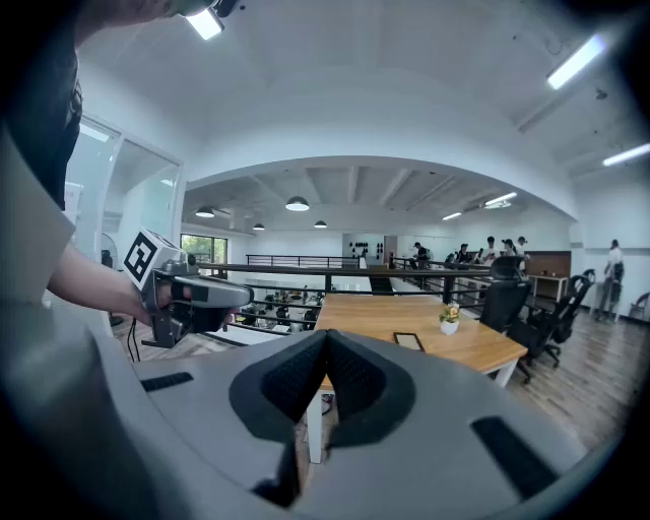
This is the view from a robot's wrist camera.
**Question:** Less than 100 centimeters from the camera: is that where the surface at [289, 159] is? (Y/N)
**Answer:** N

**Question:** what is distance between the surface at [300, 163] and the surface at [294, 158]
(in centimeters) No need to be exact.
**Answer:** Estimated: 9 centimeters.

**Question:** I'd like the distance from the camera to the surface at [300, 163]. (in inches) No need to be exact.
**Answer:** Its depth is about 59 inches.

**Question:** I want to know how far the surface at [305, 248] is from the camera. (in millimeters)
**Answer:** Somewhere near 6359 millimeters.

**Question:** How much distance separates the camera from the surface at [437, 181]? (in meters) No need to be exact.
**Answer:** 3.59 meters or so.

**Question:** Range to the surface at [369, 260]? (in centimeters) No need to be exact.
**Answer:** I'd estimate 641 centimeters.

